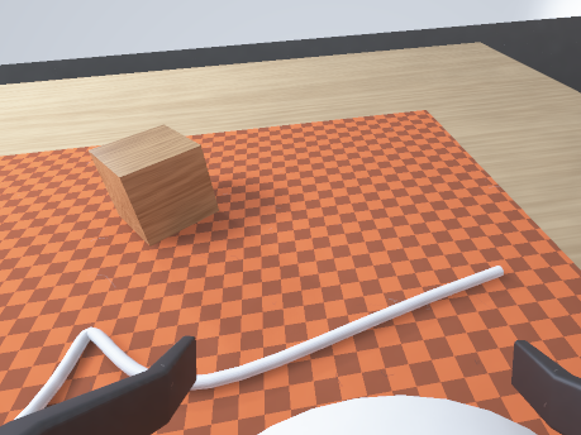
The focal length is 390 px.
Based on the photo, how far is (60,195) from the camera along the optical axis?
13.34 inches

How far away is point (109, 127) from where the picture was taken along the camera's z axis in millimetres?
453

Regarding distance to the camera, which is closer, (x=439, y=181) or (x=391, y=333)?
(x=391, y=333)

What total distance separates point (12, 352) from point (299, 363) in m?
0.148

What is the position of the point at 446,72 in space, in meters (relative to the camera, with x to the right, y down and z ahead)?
(0.213, -0.198, 0.506)

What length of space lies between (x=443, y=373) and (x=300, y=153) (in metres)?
0.236

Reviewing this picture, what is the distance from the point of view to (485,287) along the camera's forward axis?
20.5 cm

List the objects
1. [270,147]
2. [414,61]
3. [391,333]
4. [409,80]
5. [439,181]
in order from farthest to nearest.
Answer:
[414,61], [409,80], [270,147], [439,181], [391,333]

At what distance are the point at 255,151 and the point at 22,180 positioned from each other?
8.01 inches

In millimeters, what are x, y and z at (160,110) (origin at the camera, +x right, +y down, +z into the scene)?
(-153, -128, 481)

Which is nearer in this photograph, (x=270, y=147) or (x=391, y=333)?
(x=391, y=333)

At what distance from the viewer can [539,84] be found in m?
0.444

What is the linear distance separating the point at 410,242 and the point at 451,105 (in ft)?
0.805

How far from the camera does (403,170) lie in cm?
31.5

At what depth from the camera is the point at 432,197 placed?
0.279 meters

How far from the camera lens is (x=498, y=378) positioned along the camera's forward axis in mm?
164

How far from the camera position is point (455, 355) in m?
0.176
